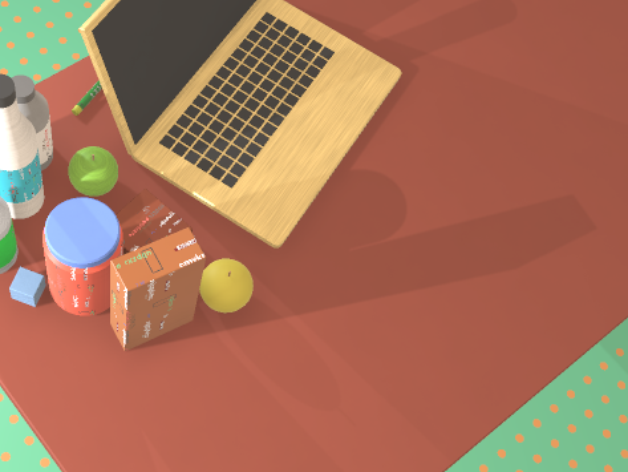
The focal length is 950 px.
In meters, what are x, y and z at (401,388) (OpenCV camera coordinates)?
(0.104, 0.182, 1.137)

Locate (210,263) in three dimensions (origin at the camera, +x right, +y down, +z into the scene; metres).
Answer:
(-0.122, 0.033, 1.115)

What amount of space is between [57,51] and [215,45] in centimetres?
111.8

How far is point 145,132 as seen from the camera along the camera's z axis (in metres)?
1.201

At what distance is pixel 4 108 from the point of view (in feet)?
3.152

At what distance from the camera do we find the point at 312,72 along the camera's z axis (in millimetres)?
1304

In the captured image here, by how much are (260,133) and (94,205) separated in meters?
0.306

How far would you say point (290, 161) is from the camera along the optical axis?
4.052 ft

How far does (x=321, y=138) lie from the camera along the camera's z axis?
49.60 inches

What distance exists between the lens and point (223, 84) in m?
1.269

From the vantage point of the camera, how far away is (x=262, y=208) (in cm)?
119.7

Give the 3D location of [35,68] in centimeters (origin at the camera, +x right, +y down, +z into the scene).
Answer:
(-66.0, -39.7, 223.5)

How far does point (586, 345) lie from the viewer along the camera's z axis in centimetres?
121.2

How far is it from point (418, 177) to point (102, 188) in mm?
416

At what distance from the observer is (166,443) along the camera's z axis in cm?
105.1
